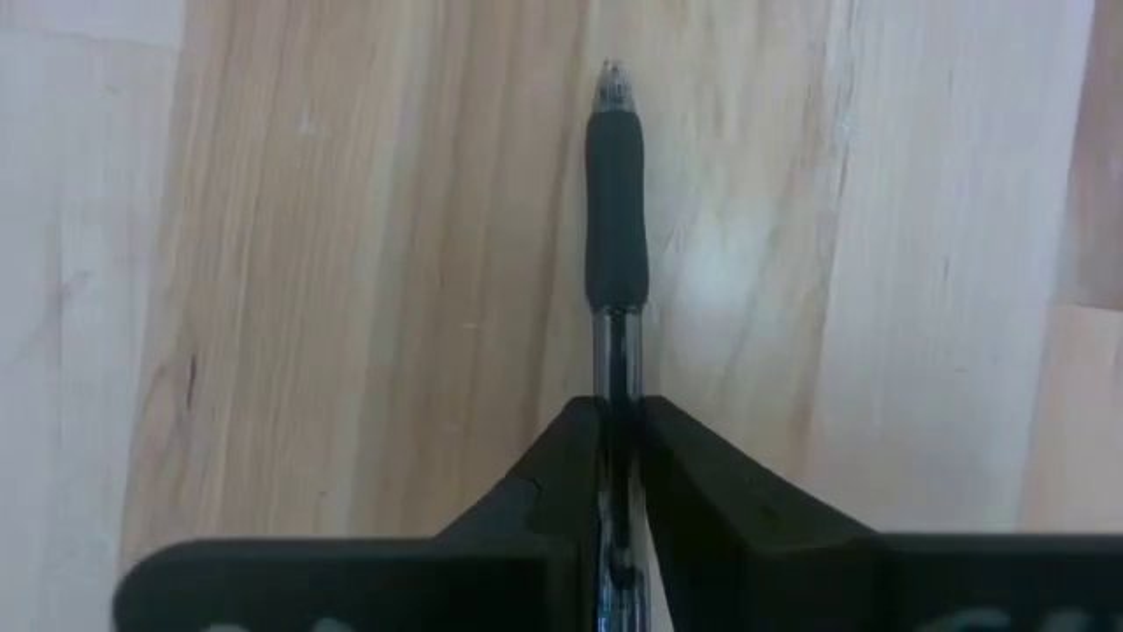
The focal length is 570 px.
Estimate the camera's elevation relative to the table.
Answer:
4.0 inches
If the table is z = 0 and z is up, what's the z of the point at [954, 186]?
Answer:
0.0 inches
